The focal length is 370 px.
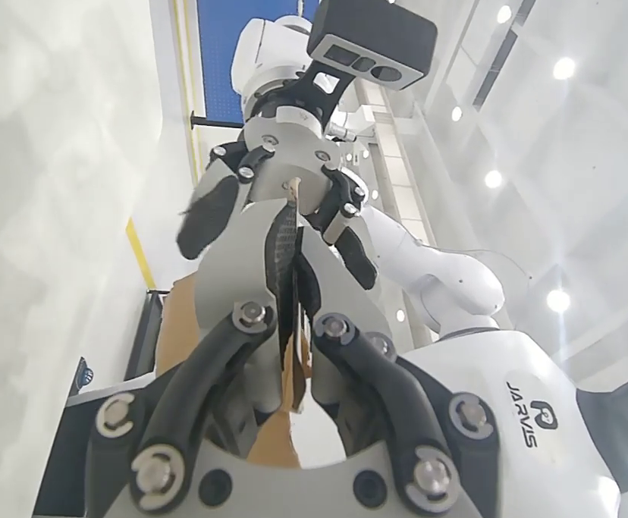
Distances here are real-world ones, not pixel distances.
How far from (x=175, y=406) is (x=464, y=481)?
2.09 inches

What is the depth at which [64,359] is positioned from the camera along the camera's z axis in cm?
34.9

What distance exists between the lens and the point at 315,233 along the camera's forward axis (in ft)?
0.416

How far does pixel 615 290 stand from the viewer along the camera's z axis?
145.77 inches

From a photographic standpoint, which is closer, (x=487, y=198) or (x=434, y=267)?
(x=434, y=267)

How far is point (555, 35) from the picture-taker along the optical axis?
399.4 centimetres

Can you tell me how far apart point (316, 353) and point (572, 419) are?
0.493 meters

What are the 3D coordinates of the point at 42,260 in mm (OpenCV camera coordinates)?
(-229, 2, 292)

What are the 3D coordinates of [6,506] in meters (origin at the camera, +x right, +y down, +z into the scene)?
(-0.236, 0.192, 0.262)

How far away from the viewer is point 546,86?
4.198 meters

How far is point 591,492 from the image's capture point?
1.321ft

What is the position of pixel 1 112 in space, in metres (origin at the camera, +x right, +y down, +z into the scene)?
(-0.209, -0.097, 0.218)

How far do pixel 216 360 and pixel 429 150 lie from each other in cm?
647.6

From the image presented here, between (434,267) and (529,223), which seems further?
(529,223)

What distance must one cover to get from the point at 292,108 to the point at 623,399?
595 mm

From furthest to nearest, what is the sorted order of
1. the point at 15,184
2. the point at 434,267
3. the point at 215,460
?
1. the point at 434,267
2. the point at 15,184
3. the point at 215,460

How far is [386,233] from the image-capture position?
0.639 m

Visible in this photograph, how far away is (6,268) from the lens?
24.5 centimetres

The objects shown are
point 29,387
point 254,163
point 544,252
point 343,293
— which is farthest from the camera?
point 544,252

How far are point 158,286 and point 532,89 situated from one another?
188.94 inches

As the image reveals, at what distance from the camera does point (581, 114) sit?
151.87 inches

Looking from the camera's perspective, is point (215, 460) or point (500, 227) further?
point (500, 227)
